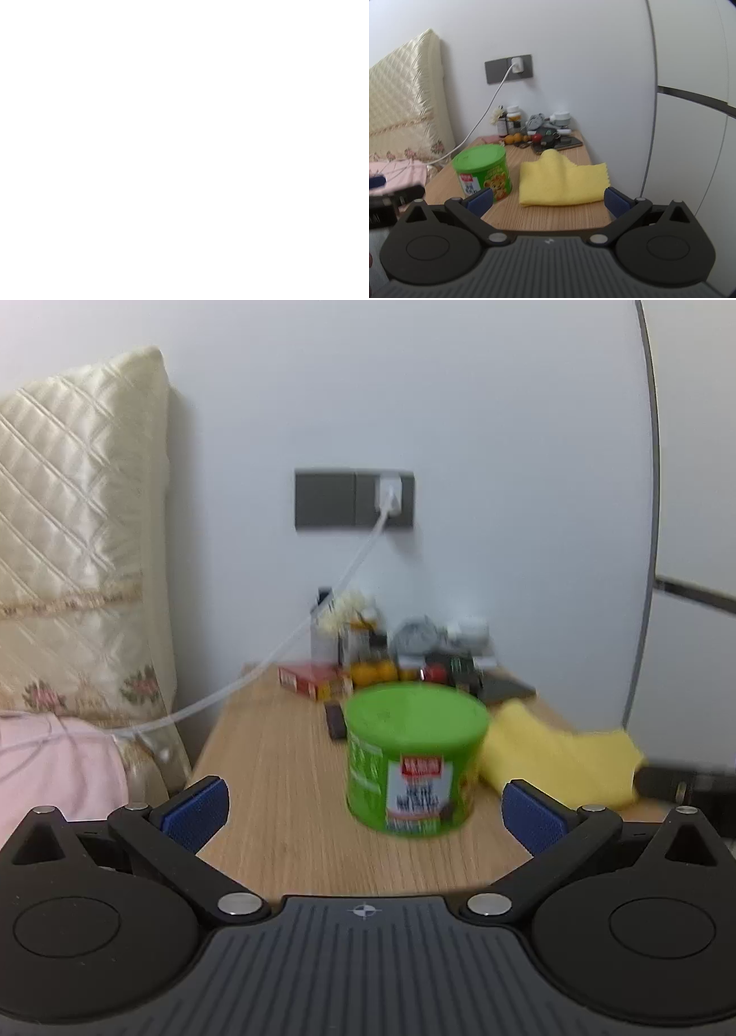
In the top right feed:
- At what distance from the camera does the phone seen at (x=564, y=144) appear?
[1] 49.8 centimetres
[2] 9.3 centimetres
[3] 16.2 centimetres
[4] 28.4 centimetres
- 1
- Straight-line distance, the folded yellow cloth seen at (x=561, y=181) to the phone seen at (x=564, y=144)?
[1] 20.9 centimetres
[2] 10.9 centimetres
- 1
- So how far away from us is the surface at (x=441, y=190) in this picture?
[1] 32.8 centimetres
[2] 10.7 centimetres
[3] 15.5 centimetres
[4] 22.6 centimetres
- 1
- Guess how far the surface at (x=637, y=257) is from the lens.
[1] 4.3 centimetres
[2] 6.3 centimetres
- 1
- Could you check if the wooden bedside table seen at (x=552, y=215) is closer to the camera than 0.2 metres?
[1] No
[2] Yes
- 1
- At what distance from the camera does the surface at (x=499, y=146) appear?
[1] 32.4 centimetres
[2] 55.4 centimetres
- 1
